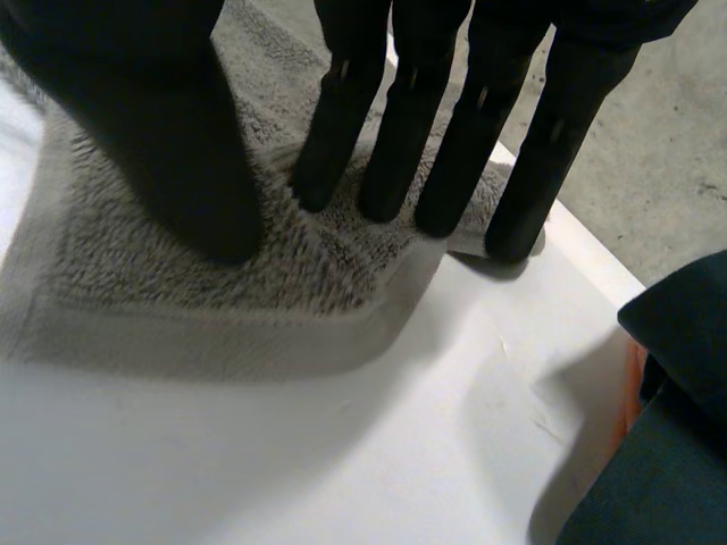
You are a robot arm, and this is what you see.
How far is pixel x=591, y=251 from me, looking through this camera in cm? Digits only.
44.1

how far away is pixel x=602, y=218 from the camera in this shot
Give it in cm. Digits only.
50.3

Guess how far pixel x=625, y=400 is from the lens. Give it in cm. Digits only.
23.2

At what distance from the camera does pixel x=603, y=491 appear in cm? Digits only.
12.4

